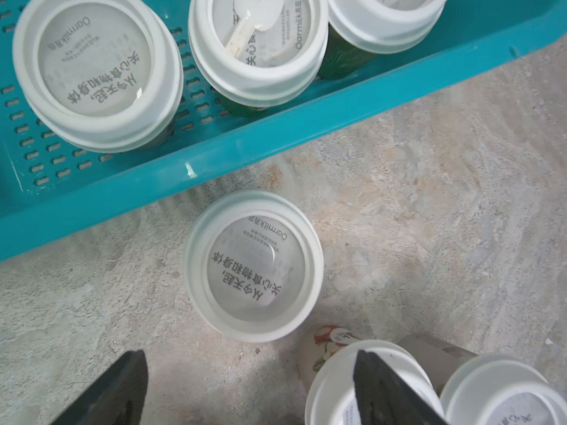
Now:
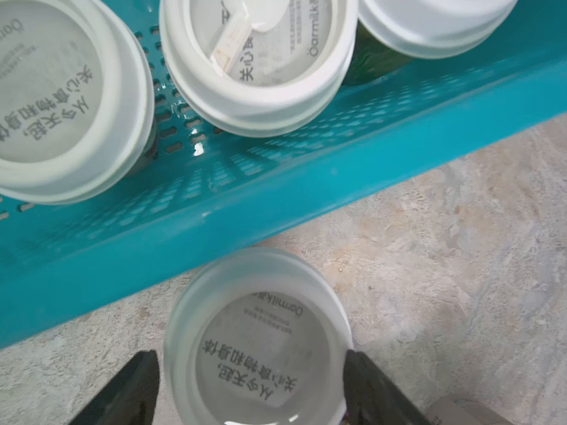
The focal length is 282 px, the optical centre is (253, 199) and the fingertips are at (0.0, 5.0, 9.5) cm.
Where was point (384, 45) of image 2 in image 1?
[349, 43]
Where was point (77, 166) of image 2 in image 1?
[130, 120]
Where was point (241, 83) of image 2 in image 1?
[247, 64]
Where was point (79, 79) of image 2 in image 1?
[129, 61]
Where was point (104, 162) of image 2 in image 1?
[149, 119]
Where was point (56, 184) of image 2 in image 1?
[117, 133]
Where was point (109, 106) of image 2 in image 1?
[157, 78]
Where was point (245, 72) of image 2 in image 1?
[250, 59]
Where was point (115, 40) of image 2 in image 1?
[163, 32]
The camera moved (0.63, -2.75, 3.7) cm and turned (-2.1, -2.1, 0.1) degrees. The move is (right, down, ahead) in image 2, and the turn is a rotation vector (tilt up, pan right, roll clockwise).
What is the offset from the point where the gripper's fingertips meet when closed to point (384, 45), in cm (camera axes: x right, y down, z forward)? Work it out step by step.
Match in image 1: (349, 43)
Lens distortion: small
Corrected for the turn = (349, 43) rotated by (2.1, 2.1, -0.1) degrees = (363, 27)
Parallax in x = 363 - 384 = -21 px
Pixels from centre = 363 - 253 = 110 px
Depth = (focal length * move right - pixels from centre * move ahead) / parallax = (282 * 0.63 - 110 * 3.7) / (-21) = (177.66 - 407) / (-21) = -229.34 / (-21) = 10.9 cm
Right of the camera ≈ 5.1 cm
Down from the camera ≈ -5.6 cm
Offset = (right, down, depth) - fingertips = (5.1, -5.6, 10.9) - (0.0, 5.0, 9.5) = (5.1, -10.6, 1.4) cm
Would the fingertips close on that exact spot? no
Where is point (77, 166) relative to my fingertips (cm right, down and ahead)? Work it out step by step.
Match in image 1: (130, 120)
Lens distortion: small
Corrected for the turn = (130, 120) rotated by (2.1, 2.1, -0.1) degrees = (141, 110)
Parallax in x = 141 - 77 = 64 px
Pixels from centre = 141 - 253 = -112 px
Depth = (focal length * move right - pixels from centre * move ahead) / parallax = (282 * 0.63 - (-112) * 3.7) / 64 = (177.66 - (-414.4)) / 64 = 592.06 / 64 = 9.3 cm
Right of the camera = (x - centre x) * depth / focal length = (77 - 253) * 9.3 / 282 = -5.8 cm
Down from the camera = (y - centre y) * depth / focal length = (166 - 199) * 9.3 / 282 = -1.1 cm
Offset = (right, down, depth) - fingertips = (-5.8, -1.1, 9.3) - (0.0, 5.0, 9.5) = (-5.8, -6.1, -0.2) cm
Would the fingertips close on that exact spot? no
